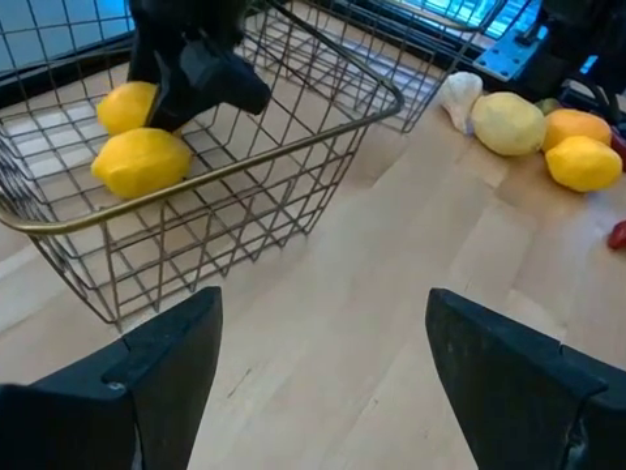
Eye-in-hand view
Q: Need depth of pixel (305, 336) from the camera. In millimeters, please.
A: I'd say 276 mm.
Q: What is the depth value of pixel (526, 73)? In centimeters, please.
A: I'd estimate 53.6 cm.
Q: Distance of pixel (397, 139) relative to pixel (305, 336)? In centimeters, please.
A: roughly 25.7 cm
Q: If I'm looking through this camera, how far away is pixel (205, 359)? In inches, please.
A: Roughly 3.6 in.
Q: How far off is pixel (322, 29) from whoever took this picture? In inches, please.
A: I'd estimate 23.1 in.
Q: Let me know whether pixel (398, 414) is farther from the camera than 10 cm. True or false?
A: True.
